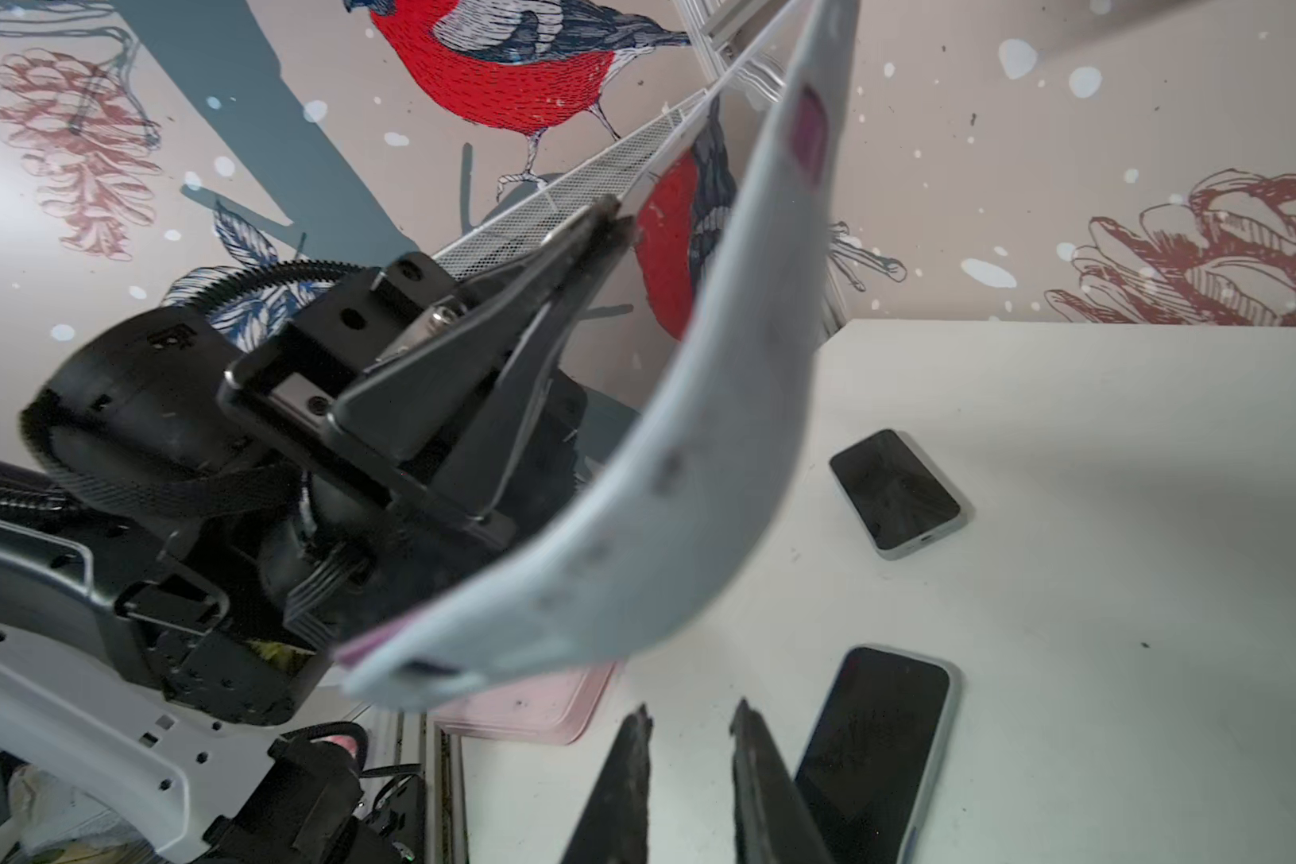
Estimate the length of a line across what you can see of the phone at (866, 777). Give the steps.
Real size ≈ 7.3 cm
Endpoints: (802, 758), (929, 796)
Size in pixels = √((929 − 802)² + (796 − 758)²) = 133 px
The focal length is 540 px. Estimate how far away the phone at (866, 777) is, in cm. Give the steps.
Distance = focal length × real size / size in pixels = 540 × 7.3 / 133 = 29.6 cm
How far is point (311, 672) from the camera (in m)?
0.227
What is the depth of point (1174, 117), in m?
0.407
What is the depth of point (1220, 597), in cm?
29.3
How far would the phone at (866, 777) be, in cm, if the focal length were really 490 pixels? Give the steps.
Distance = focal length × real size / size in pixels = 490 × 7.3 / 133 = 26.9 cm
